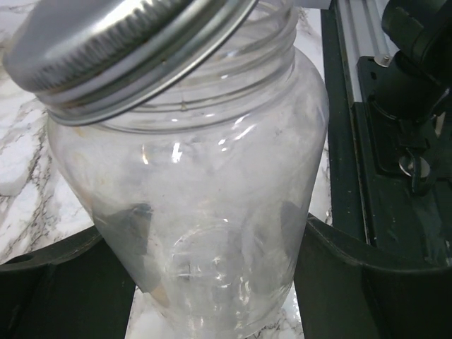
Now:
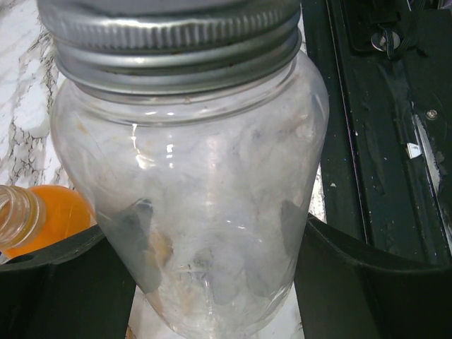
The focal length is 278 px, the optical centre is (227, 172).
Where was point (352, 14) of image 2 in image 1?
[379, 131]
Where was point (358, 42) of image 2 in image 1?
[385, 161]
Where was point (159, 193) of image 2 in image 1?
moved
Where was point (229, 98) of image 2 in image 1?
moved
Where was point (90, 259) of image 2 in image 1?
on the gripper
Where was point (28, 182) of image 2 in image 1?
out of view
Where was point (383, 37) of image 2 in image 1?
[411, 162]
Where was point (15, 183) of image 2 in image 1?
out of view
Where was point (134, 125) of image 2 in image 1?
moved
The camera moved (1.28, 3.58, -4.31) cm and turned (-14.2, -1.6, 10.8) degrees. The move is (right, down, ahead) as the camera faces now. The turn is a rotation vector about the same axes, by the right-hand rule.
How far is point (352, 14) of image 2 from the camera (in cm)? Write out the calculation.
Match in image 1: (379, 131)
Lens distortion: small
With the camera's turn undone = (379, 131) rotated by (14.2, 1.6, -10.8) degrees = (385, 23)
Parallax in x = 385 - 352 = 33 px
Pixels from centre = 385 - 227 = 158 px
Depth = (focal length * move right - pixels from centre * move ahead) / parallax = (278 * 1.28 - 158 * (-4.31)) / 33 = (355.84 - (-680.98)) / 33 = 1036.82 / 33 = 31.4 cm
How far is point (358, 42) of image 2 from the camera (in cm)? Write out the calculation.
Match in image 1: (385, 161)
Lens distortion: small
With the camera's turn undone = (385, 161) rotated by (14.2, 1.6, -10.8) degrees = (393, 56)
Parallax in x = 393 - 358 = 35 px
Pixels from centre = 393 - 227 = 166 px
Depth = (focal length * move right - pixels from centre * move ahead) / parallax = (278 * 1.28 - 166 * (-4.31)) / 35 = (355.84 - (-715.46)) / 35 = 1071.3 / 35 = 30.6 cm
